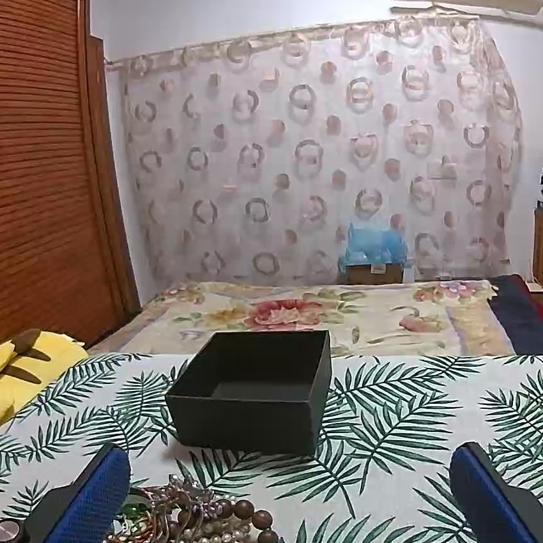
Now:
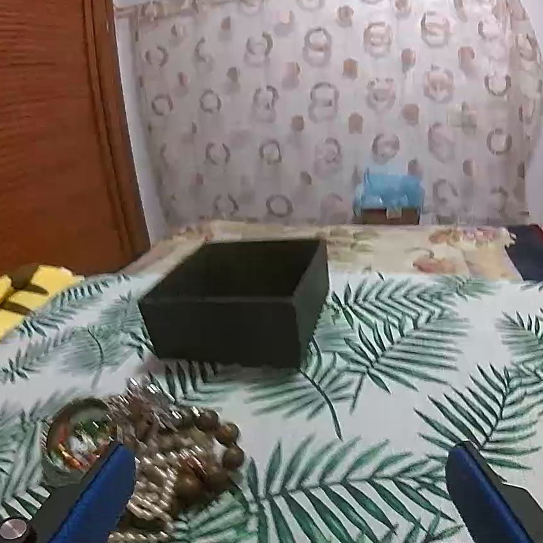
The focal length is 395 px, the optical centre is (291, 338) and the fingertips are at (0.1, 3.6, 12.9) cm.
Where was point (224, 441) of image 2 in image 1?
[259, 526]
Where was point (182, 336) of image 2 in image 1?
[205, 427]
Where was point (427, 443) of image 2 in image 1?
[425, 516]
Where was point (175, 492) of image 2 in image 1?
out of view
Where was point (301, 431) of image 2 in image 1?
[320, 512]
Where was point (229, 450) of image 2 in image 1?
[263, 533]
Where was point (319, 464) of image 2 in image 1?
[338, 540]
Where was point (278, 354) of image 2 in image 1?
[294, 444]
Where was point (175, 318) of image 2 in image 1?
[199, 411]
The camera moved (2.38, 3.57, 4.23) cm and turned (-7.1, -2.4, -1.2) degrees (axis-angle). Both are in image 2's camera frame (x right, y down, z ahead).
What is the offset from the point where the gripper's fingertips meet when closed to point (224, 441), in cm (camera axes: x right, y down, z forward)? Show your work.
Same point in image 1: (259, 526)
Lens distortion: large, but it has little effect on this depth
With the camera's turn undone = (259, 526) rotated by (7.1, 2.4, 1.2) degrees = (274, 468)
Disparity in x = 274 - 224 = 50 px
Pixels from centre = 274 - 291 = -17 px
Depth = (focal length × move right - pixels from centre × move ahead) / disparity = (395 × 2.38 - (-17) × 4.23) / 50 = (940.1 - (-71.91)) / 50 = 1012.01 / 50 = 20.2 cm
Right of the camera ≈ -3.5 cm
Down from the camera ≈ 5.5 cm
Offset = (right, down, depth) - fingertips = (-3.5, 5.5, 20.2) - (0.1, 3.6, 12.9) = (-3.6, 1.9, 7.3) cm
If I closed now, would that point be between the fingertips? no
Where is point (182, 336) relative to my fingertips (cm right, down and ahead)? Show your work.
Same point in image 1: (205, 427)
Lens distortion: small
With the camera's turn undone = (205, 427) rotated by (7.1, 2.4, 1.2) degrees = (222, 375)
Disparity in x = 222 - 182 = 40 px
Pixels from centre = 222 - 291 = -69 px
Depth = (focal length × move right - pixels from centre × move ahead) / disparity = (395 × 2.38 - (-69) × 4.23) / 40 = (940.1 - (-291.87)) / 40 = 1231.97 / 40 = 30.8 cm
Right of the camera ≈ -8.7 cm
Down from the camera ≈ -0.1 cm
Offset = (right, down, depth) - fingertips = (-8.7, -0.1, 30.8) - (0.1, 3.6, 12.9) = (-8.8, -3.7, 17.9) cm
If I closed now, would that point be between the fingertips? no
